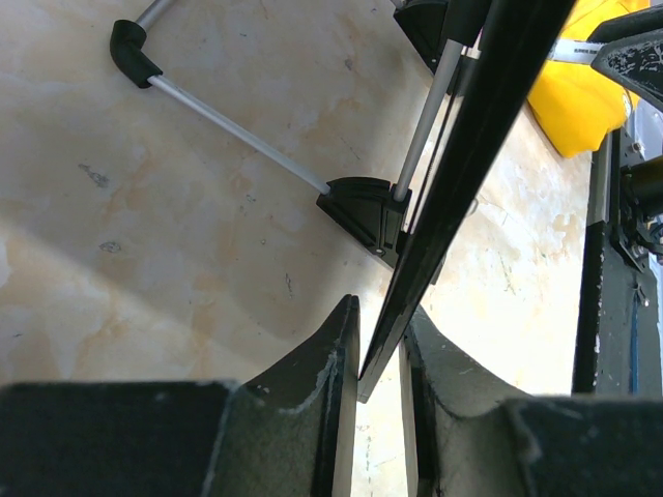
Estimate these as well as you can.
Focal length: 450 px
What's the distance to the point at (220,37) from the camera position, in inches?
8 in.

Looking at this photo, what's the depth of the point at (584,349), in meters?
0.34 m.

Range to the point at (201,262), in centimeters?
17 cm.

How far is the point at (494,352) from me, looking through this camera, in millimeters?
266 mm.

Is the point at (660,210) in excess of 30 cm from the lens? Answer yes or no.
Yes.

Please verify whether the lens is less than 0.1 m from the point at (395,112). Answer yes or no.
No.

